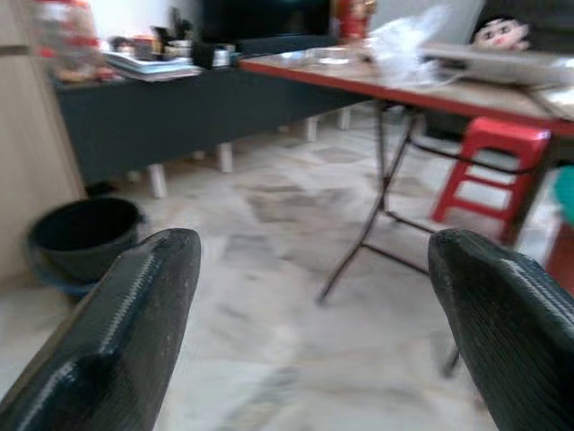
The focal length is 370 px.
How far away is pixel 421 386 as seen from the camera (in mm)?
908

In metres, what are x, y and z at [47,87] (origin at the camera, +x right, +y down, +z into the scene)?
(-0.656, -0.347, 0.984)

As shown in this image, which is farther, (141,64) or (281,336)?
(141,64)

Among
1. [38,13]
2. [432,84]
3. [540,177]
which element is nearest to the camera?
[432,84]

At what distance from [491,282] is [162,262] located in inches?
2.62

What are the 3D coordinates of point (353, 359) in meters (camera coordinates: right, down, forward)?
(0.173, 0.383, 0.965)

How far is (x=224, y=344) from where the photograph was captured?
99.5cm

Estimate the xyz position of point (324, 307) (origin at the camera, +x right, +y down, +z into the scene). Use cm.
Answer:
(10.9, 28.4, 112.5)

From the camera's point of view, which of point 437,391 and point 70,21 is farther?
point 70,21

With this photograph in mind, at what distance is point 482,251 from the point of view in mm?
78

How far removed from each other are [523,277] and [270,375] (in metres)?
0.946

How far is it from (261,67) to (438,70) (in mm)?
363

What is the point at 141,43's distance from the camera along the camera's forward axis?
51.25 inches

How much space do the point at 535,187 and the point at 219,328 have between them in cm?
91.3

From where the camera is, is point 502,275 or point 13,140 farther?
point 13,140

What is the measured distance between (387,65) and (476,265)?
0.676 metres

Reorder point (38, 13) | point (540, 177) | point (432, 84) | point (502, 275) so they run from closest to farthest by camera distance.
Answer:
point (502, 275)
point (432, 84)
point (540, 177)
point (38, 13)

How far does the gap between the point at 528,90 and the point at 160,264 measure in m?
0.744

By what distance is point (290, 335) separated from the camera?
1027mm

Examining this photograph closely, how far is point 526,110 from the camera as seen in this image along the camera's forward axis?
1.766 feet

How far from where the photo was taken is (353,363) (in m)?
0.957

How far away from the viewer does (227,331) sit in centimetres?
103.0

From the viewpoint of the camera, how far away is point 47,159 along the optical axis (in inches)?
40.94
